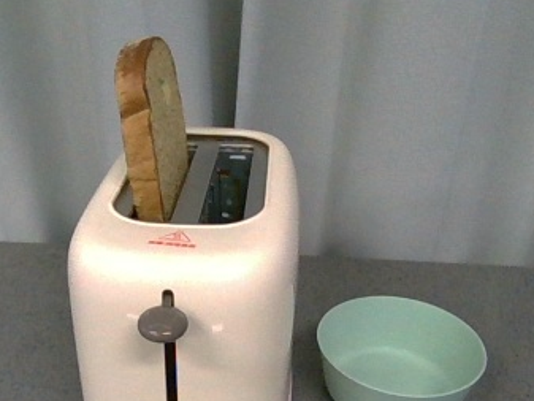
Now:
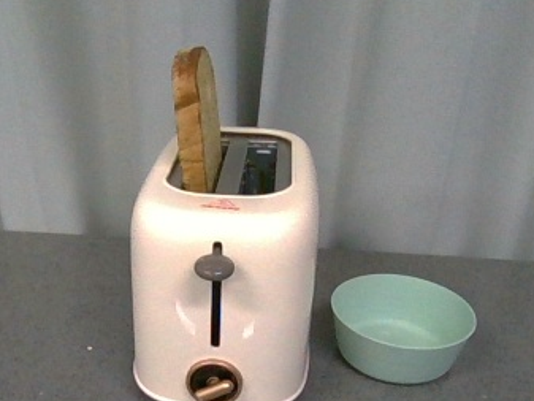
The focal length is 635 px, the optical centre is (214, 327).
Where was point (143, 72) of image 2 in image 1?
[102, 61]
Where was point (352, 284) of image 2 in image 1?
[342, 310]
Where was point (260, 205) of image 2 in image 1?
[221, 239]
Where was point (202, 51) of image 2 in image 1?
[155, 43]
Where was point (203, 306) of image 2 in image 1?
[156, 362]
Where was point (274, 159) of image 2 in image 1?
[249, 167]
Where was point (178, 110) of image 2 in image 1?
[124, 118]
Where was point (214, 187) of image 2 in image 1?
[172, 210]
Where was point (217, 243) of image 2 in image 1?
[168, 291]
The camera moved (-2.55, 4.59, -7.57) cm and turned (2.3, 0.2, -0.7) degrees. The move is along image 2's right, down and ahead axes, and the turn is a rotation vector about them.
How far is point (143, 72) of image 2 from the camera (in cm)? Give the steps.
Match in image 1: (102, 61)
Lens distortion: small
Without the rotation = (102, 61) rotated by (-2.3, -0.2, 0.7) degrees = (105, 89)
Shift in x = 105 - 143 = -38 px
Pixels from centre = 105 - 214 = -109 px
Depth = (focal length * move right - pixels from centre * move ahead) / shift = (635 * (-2.55) - (-109) * (-7.57)) / (-38) = (-1619.25 - 825.13) / (-38) = -2444.38 / (-38) = 64.3 cm
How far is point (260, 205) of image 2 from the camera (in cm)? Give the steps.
Match in image 1: (221, 239)
Lens distortion: small
Without the rotation = (221, 239) rotated by (-2.3, -0.2, 0.7) degrees = (220, 265)
Shift in y = 265 - 205 = 60 px
Pixels from centre = 265 - 327 = -62 px
Depth = (focal length * move down - pixels from centre * move ahead) / shift = (635 * 4.59 - (-62) * (-7.57)) / 60 = (2914.65 - 469.34) / 60 = 2445.31 / 60 = 40.8 cm
